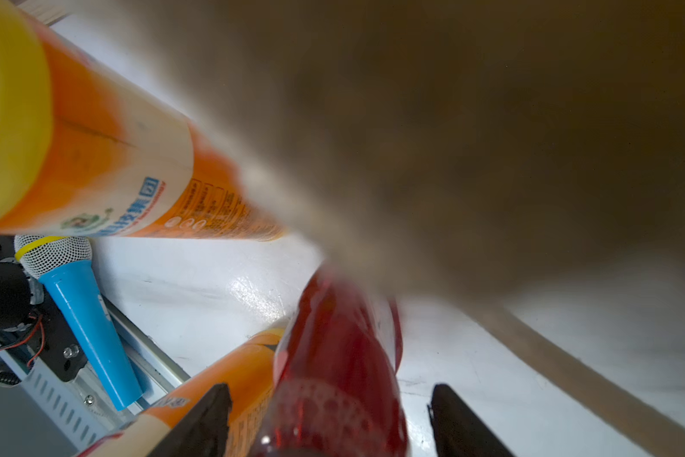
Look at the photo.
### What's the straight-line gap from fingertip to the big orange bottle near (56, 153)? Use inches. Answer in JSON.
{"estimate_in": 3.8}

